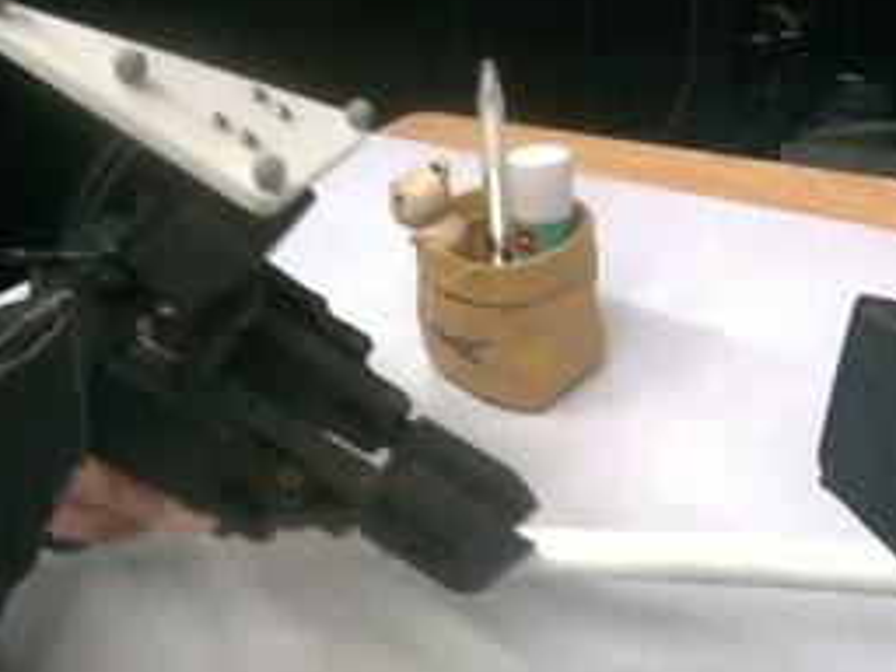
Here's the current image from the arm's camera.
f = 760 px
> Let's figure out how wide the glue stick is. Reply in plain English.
Around 2.4 centimetres, I'd say.
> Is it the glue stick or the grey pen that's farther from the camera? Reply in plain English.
It would be the grey pen.
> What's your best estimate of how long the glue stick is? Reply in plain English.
That's around 4.4 centimetres.
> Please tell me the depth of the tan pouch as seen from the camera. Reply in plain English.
30.7 centimetres or so.
